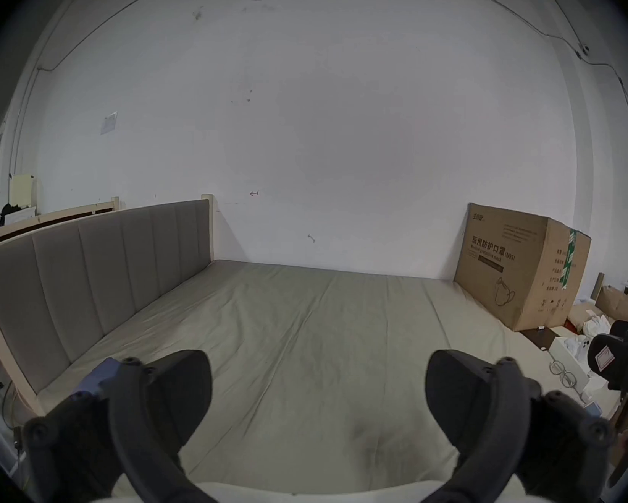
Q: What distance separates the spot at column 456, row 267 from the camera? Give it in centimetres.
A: 118.5 cm
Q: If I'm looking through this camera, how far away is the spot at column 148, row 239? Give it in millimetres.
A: 658 mm
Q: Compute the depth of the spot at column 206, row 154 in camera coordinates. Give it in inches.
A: 43.0 in
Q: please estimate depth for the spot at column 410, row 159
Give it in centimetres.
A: 104.2 cm
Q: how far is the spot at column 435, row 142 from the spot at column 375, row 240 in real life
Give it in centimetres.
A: 67.5 cm
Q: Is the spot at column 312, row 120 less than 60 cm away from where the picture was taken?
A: no
